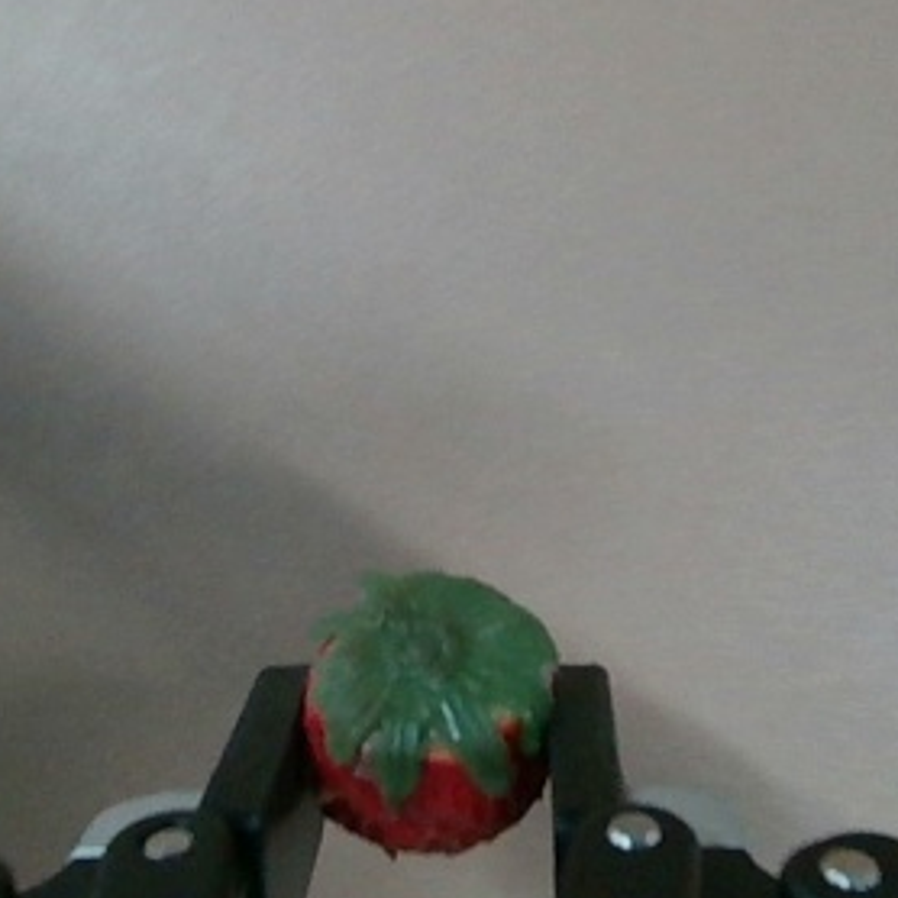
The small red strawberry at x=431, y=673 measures three centimetres across.
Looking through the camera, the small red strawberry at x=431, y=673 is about fifteen centimetres away.
